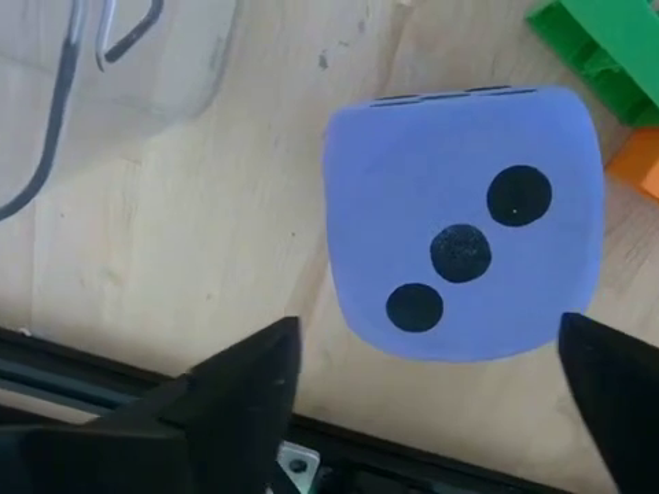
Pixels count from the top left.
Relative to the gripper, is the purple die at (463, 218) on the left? nope
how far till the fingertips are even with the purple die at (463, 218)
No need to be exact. around 0.02 metres
